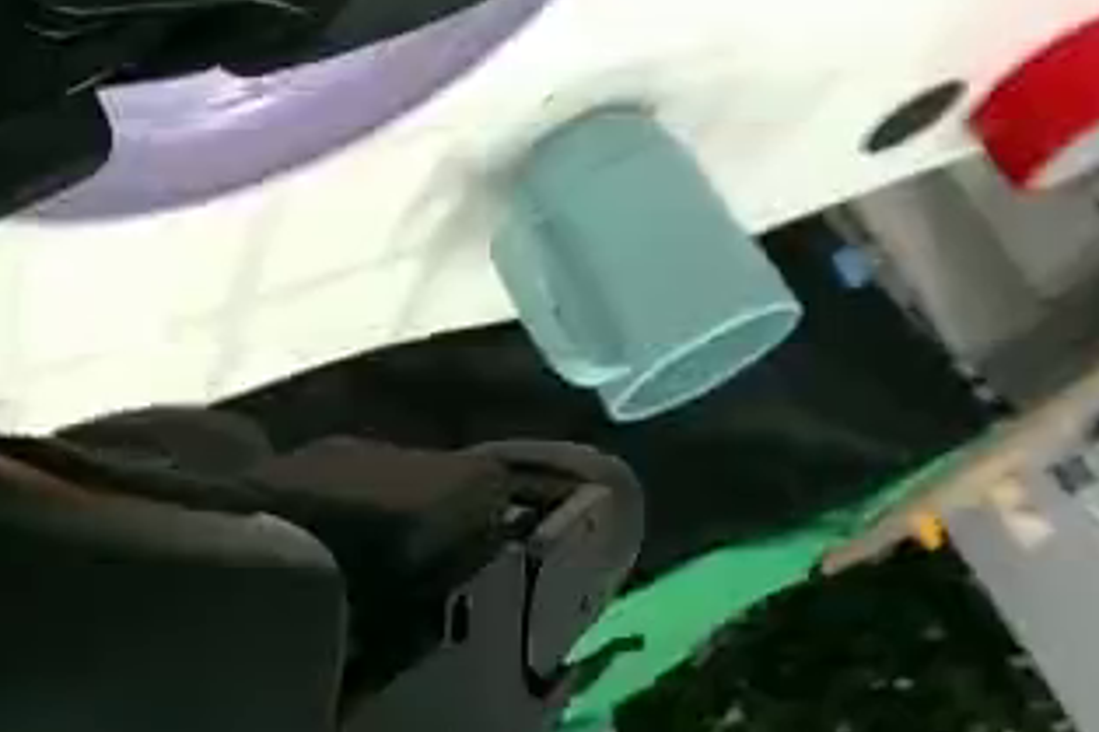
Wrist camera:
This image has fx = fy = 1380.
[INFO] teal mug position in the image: (638, 246)
